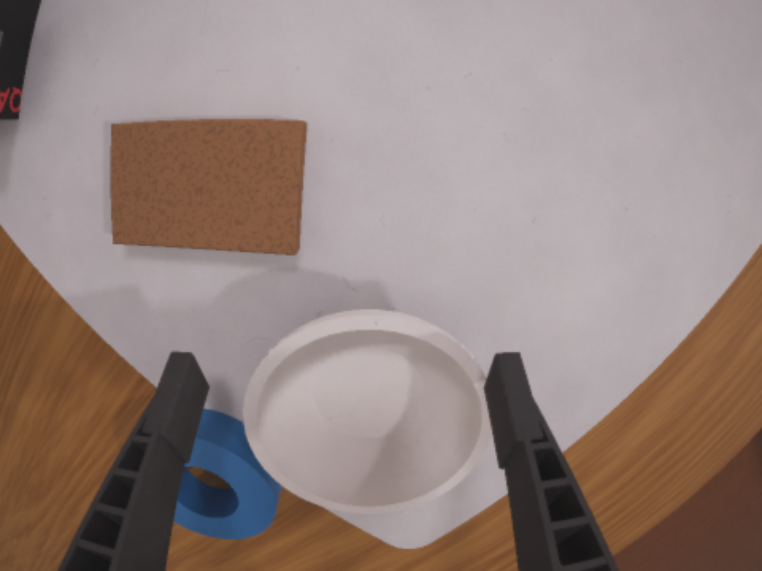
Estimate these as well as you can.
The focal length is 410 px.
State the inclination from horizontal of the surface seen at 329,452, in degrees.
About 39 deg
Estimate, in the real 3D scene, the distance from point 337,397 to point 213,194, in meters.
About 0.083m
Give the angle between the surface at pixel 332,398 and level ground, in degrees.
About 0 deg
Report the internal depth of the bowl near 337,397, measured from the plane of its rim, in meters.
About 0.022m
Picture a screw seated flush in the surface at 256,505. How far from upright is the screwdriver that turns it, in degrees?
About 0 deg
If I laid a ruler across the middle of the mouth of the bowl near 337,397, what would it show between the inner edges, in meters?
About 0.074m
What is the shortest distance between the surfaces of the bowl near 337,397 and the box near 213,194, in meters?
About 0.021m
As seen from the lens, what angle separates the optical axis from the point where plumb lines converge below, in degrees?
About 18 deg
